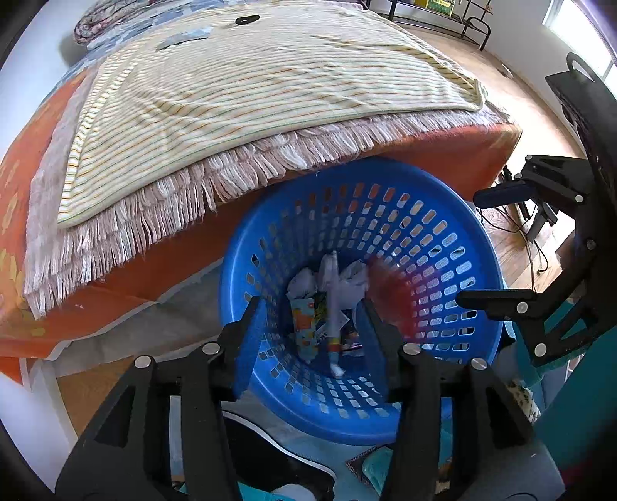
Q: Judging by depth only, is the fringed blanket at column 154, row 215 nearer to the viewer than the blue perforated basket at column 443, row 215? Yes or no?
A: Yes.
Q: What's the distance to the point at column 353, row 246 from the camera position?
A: 37.4 centimetres.
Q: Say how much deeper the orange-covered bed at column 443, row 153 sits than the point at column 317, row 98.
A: 5.2 centimetres.
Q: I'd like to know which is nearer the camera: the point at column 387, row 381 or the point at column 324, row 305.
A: The point at column 387, row 381.
